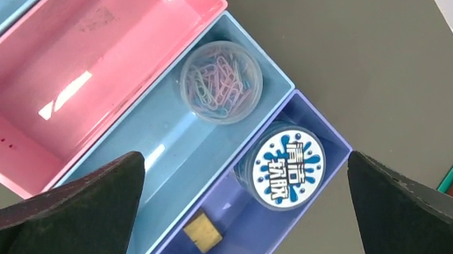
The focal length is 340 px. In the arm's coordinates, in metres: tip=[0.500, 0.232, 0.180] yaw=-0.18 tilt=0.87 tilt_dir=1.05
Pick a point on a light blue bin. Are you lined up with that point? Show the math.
Light blue bin: at (187, 149)
Going straight down, the gripper lands at: (181, 123)
Error right in the image ~ 0.005 m
Error up in the image ~ -0.022 m
Image right, in the arm's axes = (cos(yaw), sin(yaw)) = (cos(-0.18), sin(-0.18)) = (0.984, -0.179)
Image up, in the arm's axes = (-sin(yaw), cos(yaw)) = (0.179, 0.984)
Move = error right * image right + error up * image up = 0.005 * (0.984, -0.179) + (-0.022) * (0.179, 0.984) = (0.001, -0.023) m
Goal = tip + move = (0.500, 0.232) + (0.001, -0.023) = (0.501, 0.209) m
Distance to move = sqrt(0.001**2 + (-0.023)**2) = 0.023 m
Lined up (within 0.02 m)? 0.023 >= 0.02, so no
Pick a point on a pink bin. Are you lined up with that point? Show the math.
Pink bin: at (54, 82)
Going straight down, the gripper lands at: (181, 123)
Error right in the image ~ -0.094 m
Error up in the image ~ 0.034 m
Image right, in the arm's axes = (cos(yaw), sin(yaw)) = (cos(-0.18), sin(-0.18)) = (0.984, -0.179)
Image up, in the arm's axes = (-sin(yaw), cos(yaw)) = (0.179, 0.984)
Move = error right * image right + error up * image up = -0.094 * (0.984, -0.179) + 0.034 * (0.179, 0.984) = (-0.086, 0.050) m
Goal = tip + move = (0.500, 0.232) + (-0.086, 0.050) = (0.414, 0.282) m
Distance to move = sqrt((-0.086)**2 + 0.050**2) = 0.099 m
Lined up (within 0.02 m)? 0.099 >= 0.02, so no
